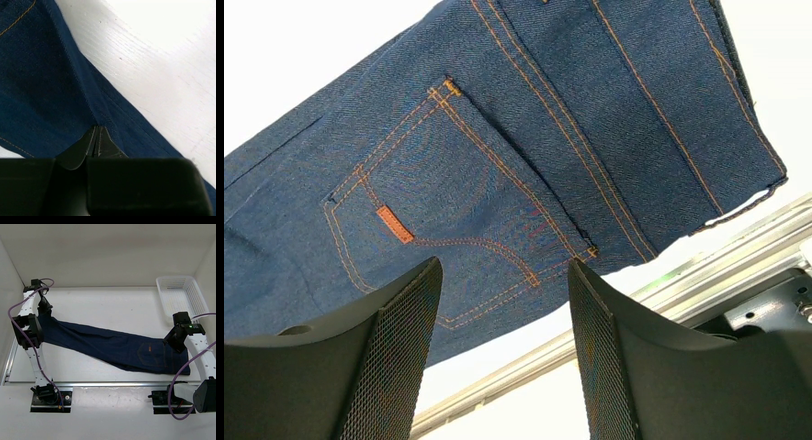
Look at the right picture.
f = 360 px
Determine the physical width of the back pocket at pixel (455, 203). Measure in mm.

Somewhere near 145 millimeters.

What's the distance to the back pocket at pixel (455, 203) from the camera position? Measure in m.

Close to 0.234 meters.

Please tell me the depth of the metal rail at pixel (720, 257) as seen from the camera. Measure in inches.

It's roughly 10.6 inches from the lens.

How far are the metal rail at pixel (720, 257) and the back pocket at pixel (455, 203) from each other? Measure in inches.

7.9 inches

